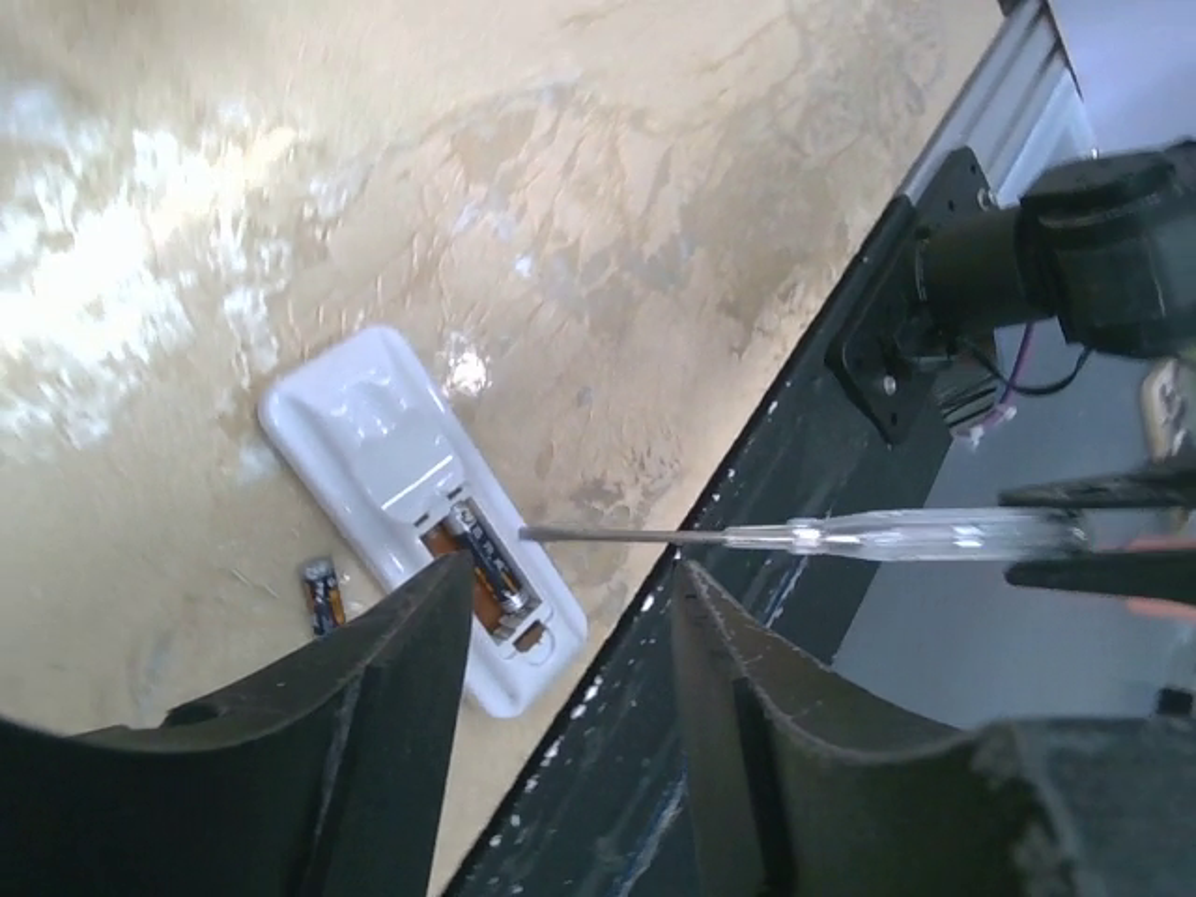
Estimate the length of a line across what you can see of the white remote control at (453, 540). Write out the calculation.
Actual size ≈ 12.9 cm
Edge pixels: (312, 359), (558, 675)
Size in pixels = √((558 − 312)² + (675 − 359)²) = 400 px
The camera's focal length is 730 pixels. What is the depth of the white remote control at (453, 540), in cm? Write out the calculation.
Depth = focal length × actual size ÷ size in pixels = 730 × 12.9 ÷ 400 = 23.5 cm
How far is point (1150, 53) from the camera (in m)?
0.524
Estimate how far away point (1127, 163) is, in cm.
31.0
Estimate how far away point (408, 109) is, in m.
0.242
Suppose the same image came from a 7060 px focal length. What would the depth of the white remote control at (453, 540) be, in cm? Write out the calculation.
Depth = focal length × actual size ÷ size in pixels = 7060 × 12.9 ÷ 400 = 227.7 cm
